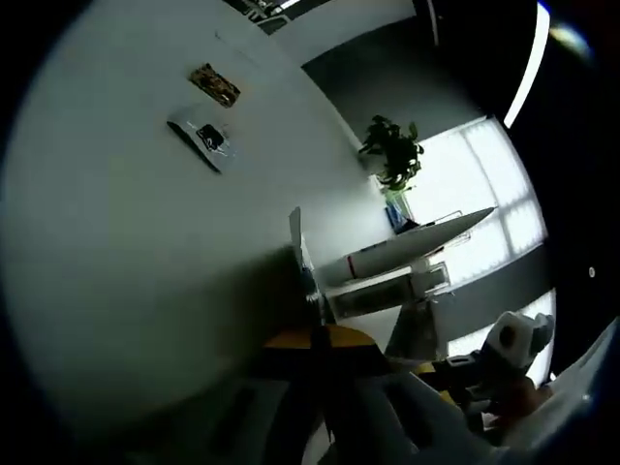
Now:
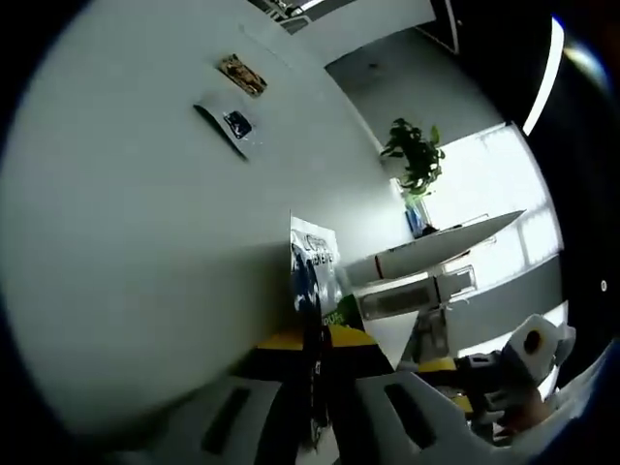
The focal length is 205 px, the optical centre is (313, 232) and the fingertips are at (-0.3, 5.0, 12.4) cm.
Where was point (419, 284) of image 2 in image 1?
[394, 282]
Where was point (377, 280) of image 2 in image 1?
[351, 279]
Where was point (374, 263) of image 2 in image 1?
[347, 264]
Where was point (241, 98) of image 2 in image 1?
[214, 110]
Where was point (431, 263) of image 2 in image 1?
[403, 261]
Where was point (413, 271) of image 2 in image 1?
[385, 270]
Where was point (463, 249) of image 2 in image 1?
[436, 246]
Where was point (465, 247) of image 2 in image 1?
[437, 244]
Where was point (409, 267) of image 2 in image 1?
[381, 266]
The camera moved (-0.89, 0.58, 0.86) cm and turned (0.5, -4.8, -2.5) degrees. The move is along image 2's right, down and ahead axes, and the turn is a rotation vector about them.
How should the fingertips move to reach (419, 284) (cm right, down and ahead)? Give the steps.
Match in image 1: (394, 282)
Lens distortion: too large to triangulate
Depth by eye ≈ 17.3 cm
Right of the camera ≈ 10.1 cm
Down from the camera ≈ 5.0 cm
From the fingertips = (right, down, depth) - fingertips = (10.1, 5.0, 17.3) - (-0.3, 5.0, 12.4) = (10.4, 0.0, 4.9) cm
Would the fingertips close on that exact spot? no
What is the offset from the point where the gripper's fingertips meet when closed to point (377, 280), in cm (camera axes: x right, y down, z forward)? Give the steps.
Match in image 1: (351, 279)
Lens distortion: too large to triangulate
Depth by eye ≈ 19.2 cm
Right of the camera ≈ 6.3 cm
Down from the camera ≈ 4.8 cm
From the fingertips = (right, down, depth) - fingertips = (6.3, 4.8, 19.2) - (-0.3, 5.0, 12.4) = (6.6, -0.2, 6.8) cm
Would the fingertips close on that exact spot? no
